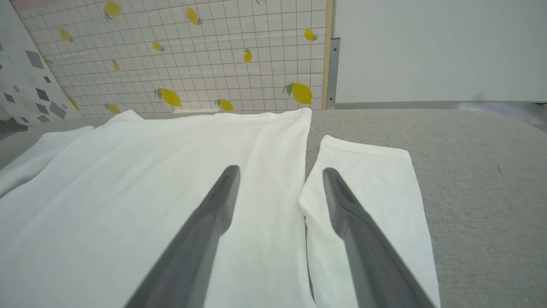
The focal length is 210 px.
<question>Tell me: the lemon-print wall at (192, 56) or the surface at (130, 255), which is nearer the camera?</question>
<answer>the surface at (130, 255)</answer>
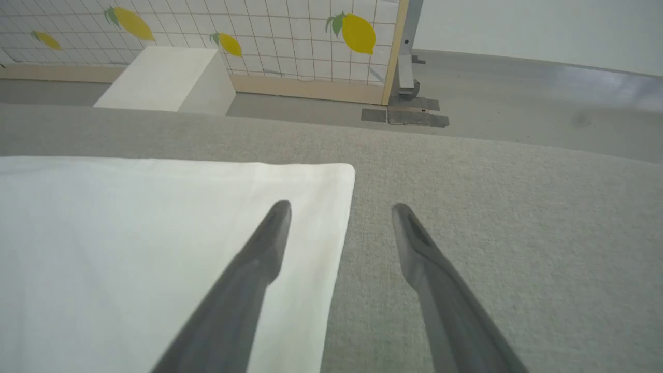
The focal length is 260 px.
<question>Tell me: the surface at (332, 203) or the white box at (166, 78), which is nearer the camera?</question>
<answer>the surface at (332, 203)</answer>
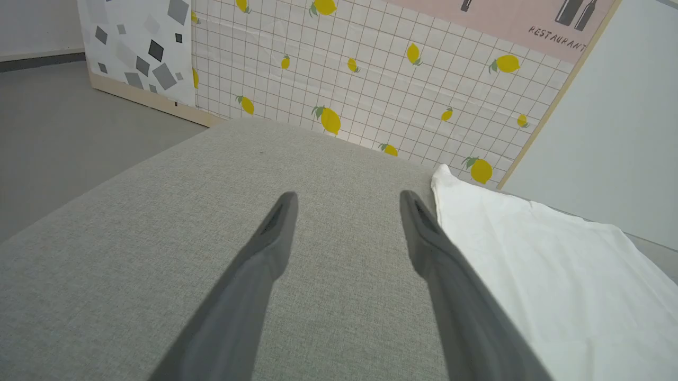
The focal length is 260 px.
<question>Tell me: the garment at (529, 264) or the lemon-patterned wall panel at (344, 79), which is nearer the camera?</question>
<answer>the garment</answer>
